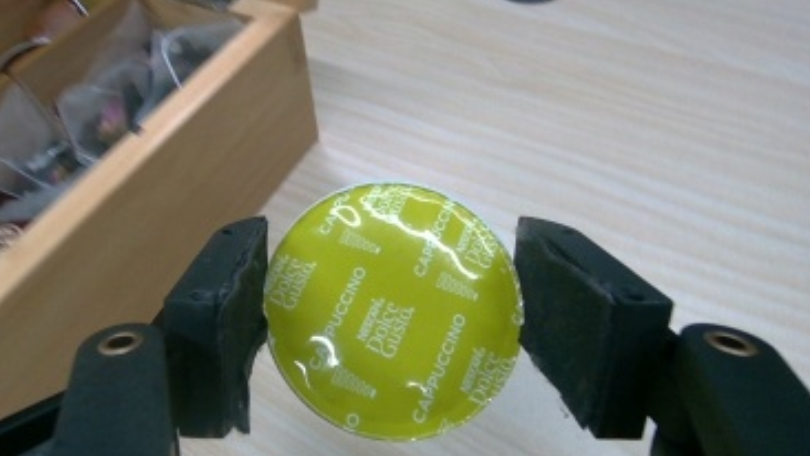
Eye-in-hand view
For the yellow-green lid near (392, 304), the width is 4 cm.
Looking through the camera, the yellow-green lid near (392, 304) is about 8 cm away.
